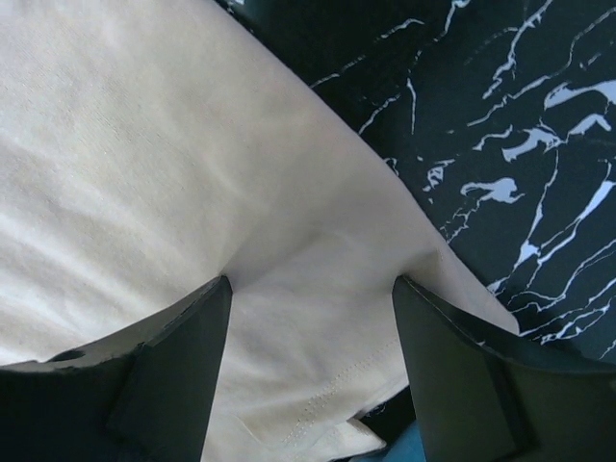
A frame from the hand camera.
Q: Camera-to-surface at (431, 310) range? Reply in plain English.
A: From where the picture was taken, the surface at (431, 310) is about 0.103 metres away.
Q: Tell me if the surface at (255, 339) is farther away than the surface at (463, 89).
A: Yes
Q: is the surface at (165, 52) behind the surface at (207, 241) depth-wise
A: No
Q: What's the camera's distance to the surface at (88, 268)? Reply in plain English.
A: Seen from the camera, the surface at (88, 268) lies at a depth of 0.139 metres.
Q: How far back from the lens is the surface at (402, 126)? Reply in plain English.
A: The camera sees the surface at (402, 126) at a depth of 0.122 metres.
